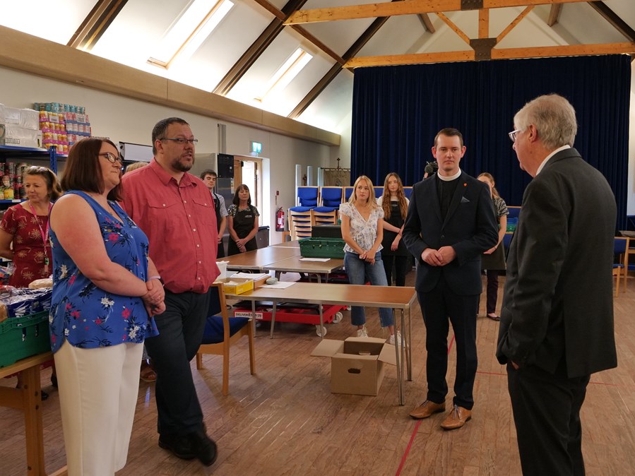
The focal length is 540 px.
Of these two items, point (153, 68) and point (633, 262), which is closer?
point (153, 68)

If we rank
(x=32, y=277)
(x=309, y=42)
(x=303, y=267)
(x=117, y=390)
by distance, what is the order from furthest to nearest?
(x=309, y=42)
(x=303, y=267)
(x=32, y=277)
(x=117, y=390)

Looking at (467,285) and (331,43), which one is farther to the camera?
(331,43)

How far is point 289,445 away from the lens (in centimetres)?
302

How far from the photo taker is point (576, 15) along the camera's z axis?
1150 cm

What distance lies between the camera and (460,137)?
3119 millimetres

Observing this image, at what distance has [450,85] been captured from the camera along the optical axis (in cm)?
1305

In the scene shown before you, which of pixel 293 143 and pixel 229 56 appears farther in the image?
pixel 293 143

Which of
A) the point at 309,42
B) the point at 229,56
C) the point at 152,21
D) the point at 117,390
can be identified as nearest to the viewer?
the point at 117,390

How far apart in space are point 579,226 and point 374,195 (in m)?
3.41

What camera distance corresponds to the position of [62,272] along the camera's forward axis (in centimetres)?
209

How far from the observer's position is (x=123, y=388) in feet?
7.25

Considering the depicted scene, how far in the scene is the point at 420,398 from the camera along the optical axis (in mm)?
3667

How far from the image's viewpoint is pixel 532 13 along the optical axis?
1277 centimetres

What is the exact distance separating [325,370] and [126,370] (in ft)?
7.74

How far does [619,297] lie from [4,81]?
315 inches

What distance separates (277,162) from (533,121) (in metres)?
11.0

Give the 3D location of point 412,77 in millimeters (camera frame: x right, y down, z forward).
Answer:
(2363, -3978, 13330)

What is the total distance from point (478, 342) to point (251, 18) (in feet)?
20.0

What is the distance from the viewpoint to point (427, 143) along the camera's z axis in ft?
43.5

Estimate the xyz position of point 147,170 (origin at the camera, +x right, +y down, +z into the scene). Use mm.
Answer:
(-825, -328, 2679)

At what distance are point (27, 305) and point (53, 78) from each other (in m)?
4.90

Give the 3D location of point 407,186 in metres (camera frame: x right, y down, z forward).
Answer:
(2.18, -1.24, 13.05)
